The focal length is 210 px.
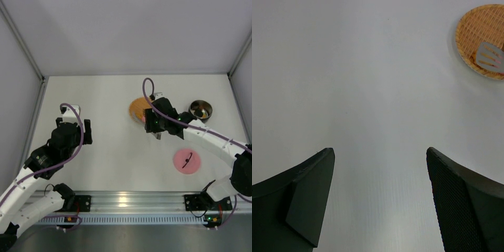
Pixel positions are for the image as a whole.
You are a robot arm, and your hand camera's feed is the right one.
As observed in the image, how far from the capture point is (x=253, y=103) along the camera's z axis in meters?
0.41

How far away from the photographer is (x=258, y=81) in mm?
417

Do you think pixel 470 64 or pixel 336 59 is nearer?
pixel 470 64

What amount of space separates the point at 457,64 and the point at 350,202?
0.34m

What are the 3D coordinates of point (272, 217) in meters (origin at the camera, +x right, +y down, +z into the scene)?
(-0.035, 0.030, 0.067)

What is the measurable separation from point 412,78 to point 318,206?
348 mm

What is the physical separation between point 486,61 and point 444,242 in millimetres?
377

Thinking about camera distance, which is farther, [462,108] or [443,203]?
[462,108]

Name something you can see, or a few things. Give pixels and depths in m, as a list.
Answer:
- white table (338, 79): 0.416 m

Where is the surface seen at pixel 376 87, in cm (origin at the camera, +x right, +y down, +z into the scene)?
(-0.4, -7.7, 41.1)

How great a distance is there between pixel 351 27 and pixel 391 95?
0.18 meters

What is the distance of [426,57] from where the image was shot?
427mm

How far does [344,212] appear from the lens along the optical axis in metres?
0.35

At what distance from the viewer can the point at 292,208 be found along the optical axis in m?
0.08

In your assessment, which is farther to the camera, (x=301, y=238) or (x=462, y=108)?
(x=462, y=108)

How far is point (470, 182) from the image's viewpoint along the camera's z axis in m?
0.08

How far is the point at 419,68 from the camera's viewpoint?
0.42 meters

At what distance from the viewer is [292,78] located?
41.8 cm
